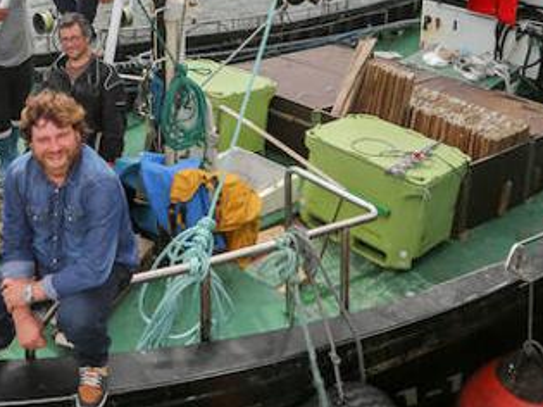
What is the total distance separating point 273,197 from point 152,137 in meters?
0.87

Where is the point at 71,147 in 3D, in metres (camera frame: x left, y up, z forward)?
(0.79, 0.22, 3.76)

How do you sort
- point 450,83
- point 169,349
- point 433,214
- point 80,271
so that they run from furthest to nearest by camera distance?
1. point 450,83
2. point 433,214
3. point 169,349
4. point 80,271

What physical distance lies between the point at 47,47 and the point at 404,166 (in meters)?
4.21

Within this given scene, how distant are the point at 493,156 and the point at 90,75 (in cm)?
265

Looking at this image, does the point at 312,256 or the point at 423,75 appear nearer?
the point at 312,256

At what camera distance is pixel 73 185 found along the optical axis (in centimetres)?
381

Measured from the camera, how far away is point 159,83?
5.93 meters

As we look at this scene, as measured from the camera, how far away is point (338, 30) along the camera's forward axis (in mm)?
10302

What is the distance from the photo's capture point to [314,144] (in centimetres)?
612

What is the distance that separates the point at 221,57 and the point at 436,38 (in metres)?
1.96

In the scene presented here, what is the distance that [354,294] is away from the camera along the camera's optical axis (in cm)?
581

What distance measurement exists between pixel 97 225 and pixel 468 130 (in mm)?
3383

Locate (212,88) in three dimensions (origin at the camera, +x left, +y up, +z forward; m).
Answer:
(0.42, 0.82, 6.94)

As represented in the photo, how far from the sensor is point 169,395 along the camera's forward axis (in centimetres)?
440

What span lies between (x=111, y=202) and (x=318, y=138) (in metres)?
2.47

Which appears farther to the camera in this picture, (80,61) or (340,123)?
(340,123)

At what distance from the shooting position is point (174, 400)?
14.5 ft

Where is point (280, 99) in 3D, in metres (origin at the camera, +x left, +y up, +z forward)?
(-0.06, 0.77, 7.15)

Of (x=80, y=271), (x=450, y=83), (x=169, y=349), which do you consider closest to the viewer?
(x=80, y=271)

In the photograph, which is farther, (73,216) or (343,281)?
(343,281)

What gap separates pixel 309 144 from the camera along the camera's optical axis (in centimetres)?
617

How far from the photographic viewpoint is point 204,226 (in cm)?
440
